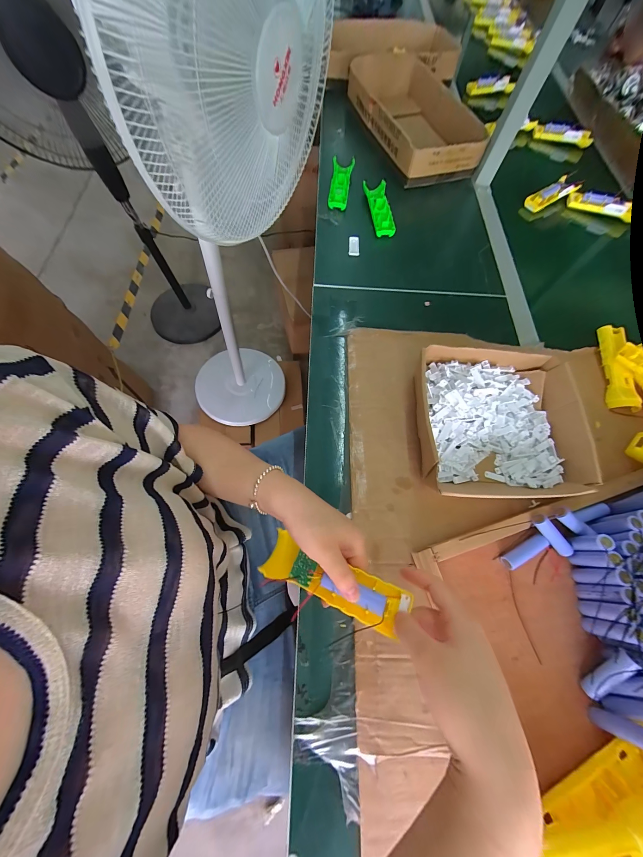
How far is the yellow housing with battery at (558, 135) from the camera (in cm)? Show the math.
Edges: (533, 129), (592, 140)
Actual span ≈ 18.1 cm
Span in the image = √((592 − 533)² + (140 − 129)²) = 60 px
Focal length ≈ 280 px
Distance = focal length × actual span / span in the image = 280 × 18.1 / 60 = 84.5 cm
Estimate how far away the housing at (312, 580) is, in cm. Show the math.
Edges: (276, 543), (410, 609)
Actual span ≈ 15.9 cm
Span in the image = √((410 − 276)² + (609 − 543)²) = 149 px
Distance = focal length × actual span / span in the image = 280 × 15.9 / 149 = 29.9 cm
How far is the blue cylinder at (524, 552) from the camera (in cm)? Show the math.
Edges: (504, 566), (546, 539)
Actual span ≈ 6.6 cm
Span in the image = √((546 − 504)² + (566 − 539)²) = 50 px
Distance = focal length × actual span / span in the image = 280 × 6.6 / 50 = 37.0 cm
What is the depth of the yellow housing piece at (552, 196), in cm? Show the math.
Edges: (529, 212), (581, 182)
Actual span ≈ 15.4 cm
Span in the image = √((581 − 529)² + (212 − 182)²) = 60 px
Distance = focal length × actual span / span in the image = 280 × 15.4 / 60 = 71.9 cm
